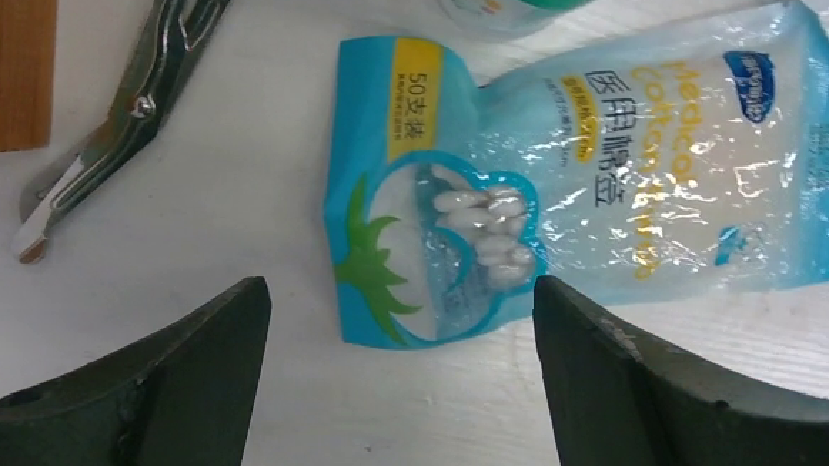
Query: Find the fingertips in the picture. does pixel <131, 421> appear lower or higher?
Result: lower
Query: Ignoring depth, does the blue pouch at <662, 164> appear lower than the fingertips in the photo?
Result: no
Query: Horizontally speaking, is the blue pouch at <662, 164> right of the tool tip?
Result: yes
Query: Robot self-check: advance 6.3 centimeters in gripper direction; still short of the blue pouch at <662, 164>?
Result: no
